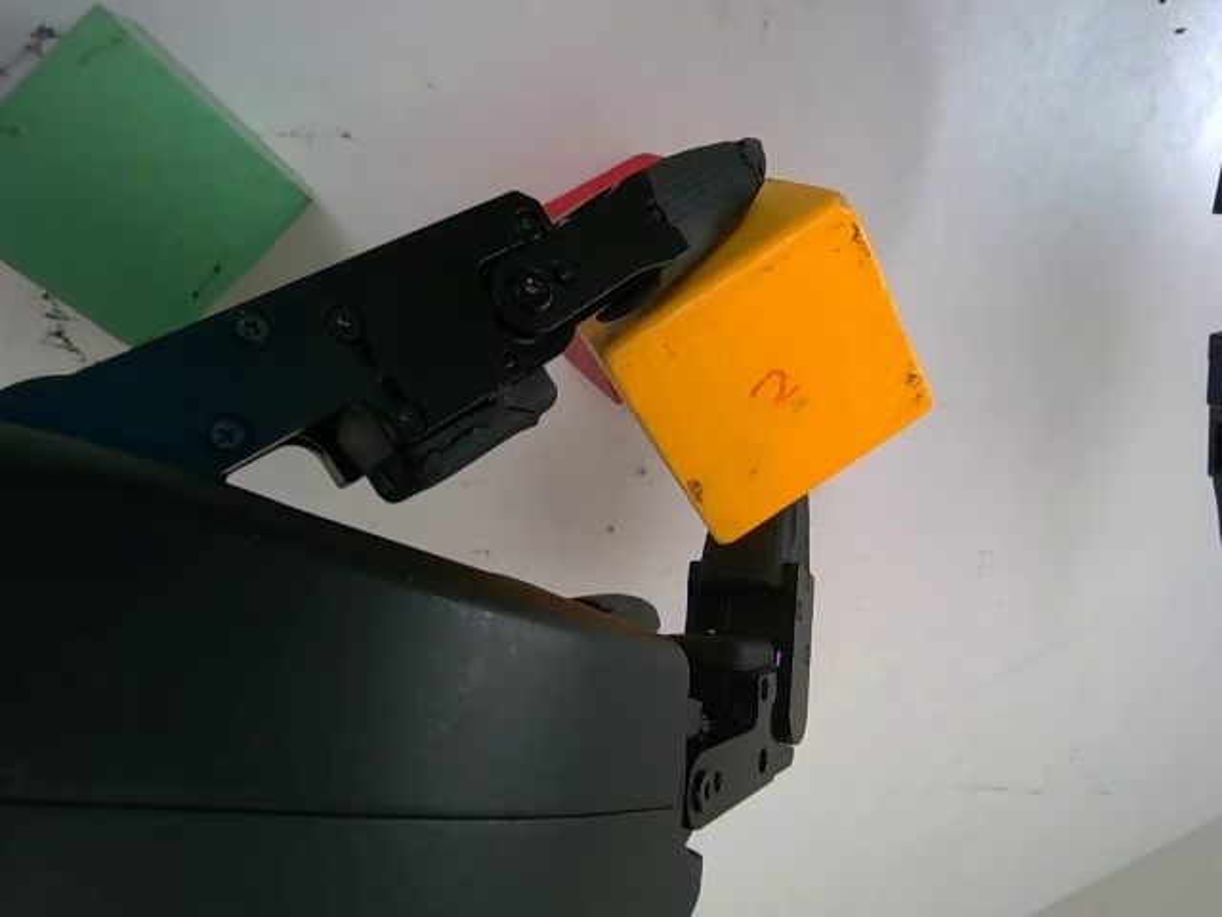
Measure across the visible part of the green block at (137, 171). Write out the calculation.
Actual size ≈ 4.8 cm
Edge pixels: (34, 282), (207, 96)
Size in pixels = √((207 − 34)² + (282 − 96)²) = 254 px
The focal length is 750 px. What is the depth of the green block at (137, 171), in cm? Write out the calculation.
Distance = focal length × actual size / size in pixels = 750 × 4.8 / 254 = 14.2 cm
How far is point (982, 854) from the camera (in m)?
0.540
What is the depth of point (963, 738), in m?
0.459
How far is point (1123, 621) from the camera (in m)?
0.479
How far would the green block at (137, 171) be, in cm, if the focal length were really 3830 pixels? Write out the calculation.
Distance = focal length × actual size / size in pixels = 3830 × 4.8 / 254 = 72.4 cm
